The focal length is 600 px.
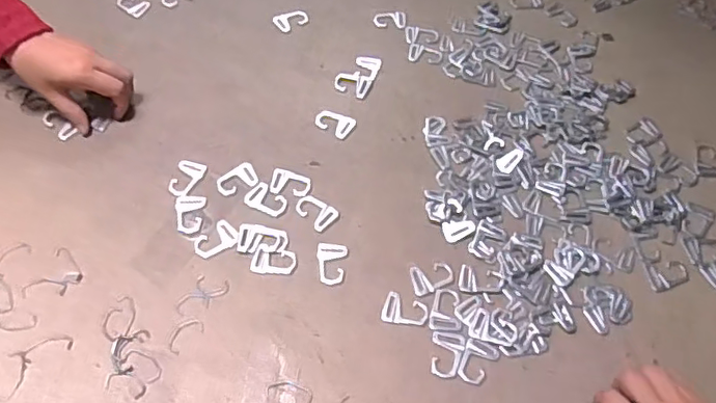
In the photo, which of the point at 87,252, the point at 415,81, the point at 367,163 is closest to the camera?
the point at 87,252

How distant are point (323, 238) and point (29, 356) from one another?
0.283 meters

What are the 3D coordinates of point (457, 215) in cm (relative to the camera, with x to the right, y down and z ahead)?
(10.2, 1.4, 61.5)

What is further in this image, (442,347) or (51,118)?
(51,118)

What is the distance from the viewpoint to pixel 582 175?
0.650 meters

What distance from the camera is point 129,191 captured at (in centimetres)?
62.2

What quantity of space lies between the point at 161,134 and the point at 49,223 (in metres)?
0.150

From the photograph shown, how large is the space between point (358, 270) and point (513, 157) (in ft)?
0.720

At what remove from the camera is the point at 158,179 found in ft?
2.075

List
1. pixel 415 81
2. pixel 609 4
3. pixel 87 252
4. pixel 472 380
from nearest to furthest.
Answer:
pixel 472 380 → pixel 87 252 → pixel 415 81 → pixel 609 4

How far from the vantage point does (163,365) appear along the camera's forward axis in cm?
52.5

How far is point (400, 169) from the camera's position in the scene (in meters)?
0.649

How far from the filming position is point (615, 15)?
0.804 metres

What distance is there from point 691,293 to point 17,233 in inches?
26.04

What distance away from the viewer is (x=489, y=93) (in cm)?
71.4

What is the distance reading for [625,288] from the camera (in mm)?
580

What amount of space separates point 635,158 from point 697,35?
252mm

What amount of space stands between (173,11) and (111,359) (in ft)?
1.548

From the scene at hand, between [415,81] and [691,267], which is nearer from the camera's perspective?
[691,267]

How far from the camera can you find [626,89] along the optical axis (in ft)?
2.375

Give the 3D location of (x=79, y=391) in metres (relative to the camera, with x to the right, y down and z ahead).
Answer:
(-0.238, 0.162, 0.510)

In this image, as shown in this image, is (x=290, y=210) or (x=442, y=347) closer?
(x=442, y=347)

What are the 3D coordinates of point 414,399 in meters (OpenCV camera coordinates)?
(0.049, 0.171, 0.517)
